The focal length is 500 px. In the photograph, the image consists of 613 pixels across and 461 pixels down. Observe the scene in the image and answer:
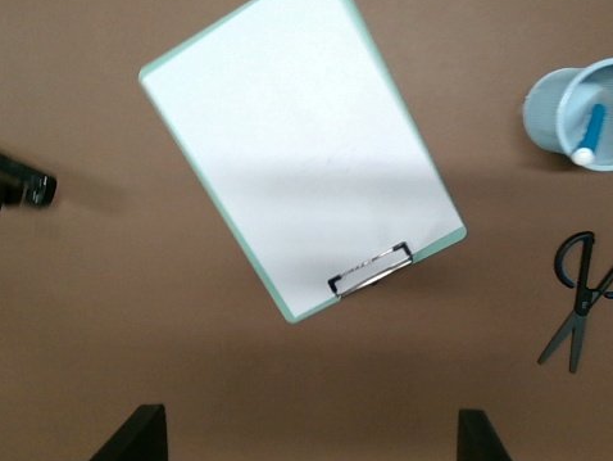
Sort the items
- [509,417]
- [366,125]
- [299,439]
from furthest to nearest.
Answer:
[299,439] → [509,417] → [366,125]

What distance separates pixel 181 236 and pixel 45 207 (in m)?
0.153

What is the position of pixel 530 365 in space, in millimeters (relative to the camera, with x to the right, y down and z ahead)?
(253, 153, 539)

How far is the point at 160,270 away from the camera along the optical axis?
22.36 inches

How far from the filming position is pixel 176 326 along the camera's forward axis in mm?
582

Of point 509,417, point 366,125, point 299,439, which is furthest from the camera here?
point 299,439

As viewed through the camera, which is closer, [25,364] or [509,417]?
[509,417]

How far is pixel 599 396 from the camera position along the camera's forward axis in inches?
21.11

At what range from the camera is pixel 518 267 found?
0.515m

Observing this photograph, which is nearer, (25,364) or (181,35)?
(181,35)

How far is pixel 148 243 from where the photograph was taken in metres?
0.562

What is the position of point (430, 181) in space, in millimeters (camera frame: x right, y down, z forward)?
(128, -50, 505)

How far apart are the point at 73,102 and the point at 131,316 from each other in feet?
0.789

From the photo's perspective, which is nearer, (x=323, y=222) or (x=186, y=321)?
(x=323, y=222)

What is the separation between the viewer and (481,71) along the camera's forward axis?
475mm

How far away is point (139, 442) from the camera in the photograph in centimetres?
13.3

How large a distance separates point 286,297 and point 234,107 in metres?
0.209

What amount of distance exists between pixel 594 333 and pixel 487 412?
15.1 centimetres

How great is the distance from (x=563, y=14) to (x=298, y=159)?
0.292m

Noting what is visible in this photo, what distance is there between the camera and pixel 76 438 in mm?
637

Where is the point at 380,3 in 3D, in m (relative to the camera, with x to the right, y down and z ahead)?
(0.071, -0.217, 0.473)

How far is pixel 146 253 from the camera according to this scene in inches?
22.26

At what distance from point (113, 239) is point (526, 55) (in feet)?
1.549
